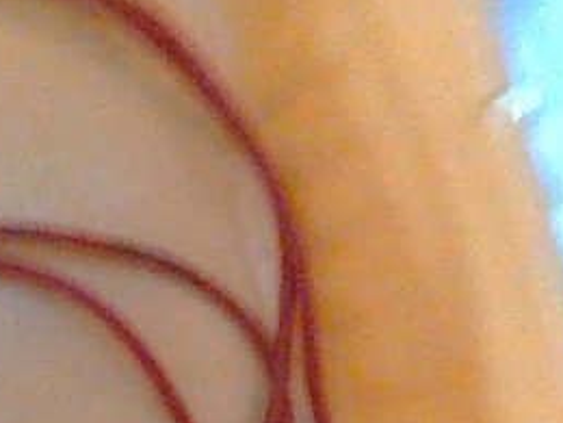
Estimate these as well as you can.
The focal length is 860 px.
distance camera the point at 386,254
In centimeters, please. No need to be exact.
Around 16 centimeters
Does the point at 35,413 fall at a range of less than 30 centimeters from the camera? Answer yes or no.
Yes
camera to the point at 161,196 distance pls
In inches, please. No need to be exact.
Around 7 inches
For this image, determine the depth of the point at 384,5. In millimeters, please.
Around 156 millimeters
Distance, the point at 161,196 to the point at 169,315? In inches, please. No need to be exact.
Around 1 inch
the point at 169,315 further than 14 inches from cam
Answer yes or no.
No
